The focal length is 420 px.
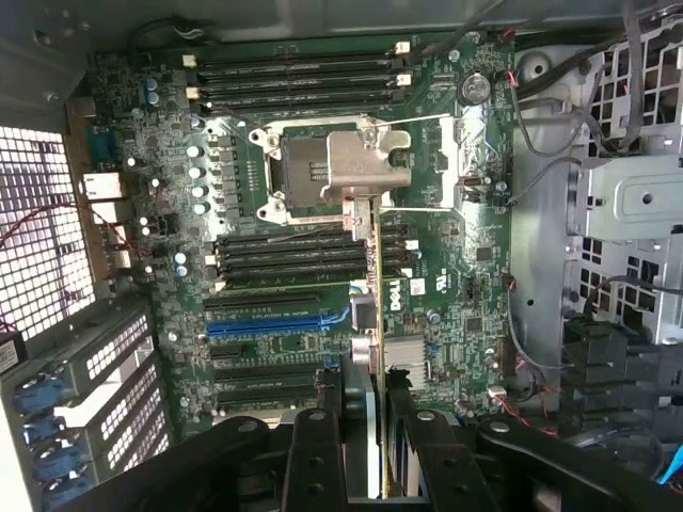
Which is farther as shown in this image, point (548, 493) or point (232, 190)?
point (232, 190)

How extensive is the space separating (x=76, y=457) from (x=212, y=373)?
0.12m

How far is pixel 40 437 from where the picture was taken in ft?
0.72

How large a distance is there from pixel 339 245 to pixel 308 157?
0.07 m

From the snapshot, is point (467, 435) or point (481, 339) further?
point (481, 339)

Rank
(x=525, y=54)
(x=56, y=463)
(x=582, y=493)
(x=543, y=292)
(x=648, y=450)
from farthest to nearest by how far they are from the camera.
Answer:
(x=543, y=292), (x=525, y=54), (x=648, y=450), (x=56, y=463), (x=582, y=493)

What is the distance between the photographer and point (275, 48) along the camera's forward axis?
291 millimetres

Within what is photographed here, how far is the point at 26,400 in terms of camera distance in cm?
20.8

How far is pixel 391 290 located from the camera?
0.33m

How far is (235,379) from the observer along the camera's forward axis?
1.122 ft

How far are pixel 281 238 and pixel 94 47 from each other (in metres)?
0.18

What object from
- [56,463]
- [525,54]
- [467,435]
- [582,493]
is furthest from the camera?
[525,54]

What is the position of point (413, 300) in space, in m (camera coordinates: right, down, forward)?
(0.058, 0.031, 0.336)

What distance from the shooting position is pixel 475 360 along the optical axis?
34.9cm

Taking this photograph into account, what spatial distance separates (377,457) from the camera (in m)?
0.13

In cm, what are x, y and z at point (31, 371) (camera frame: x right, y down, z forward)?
(-16.0, 5.7, 21.5)

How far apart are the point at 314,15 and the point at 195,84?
0.09m

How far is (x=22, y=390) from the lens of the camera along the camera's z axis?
8.19 inches

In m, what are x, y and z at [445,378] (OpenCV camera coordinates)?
(0.088, 0.098, 0.351)

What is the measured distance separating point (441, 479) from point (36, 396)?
0.22m

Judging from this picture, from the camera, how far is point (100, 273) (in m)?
0.29

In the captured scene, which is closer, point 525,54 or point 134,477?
point 134,477

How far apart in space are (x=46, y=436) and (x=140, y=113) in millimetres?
213
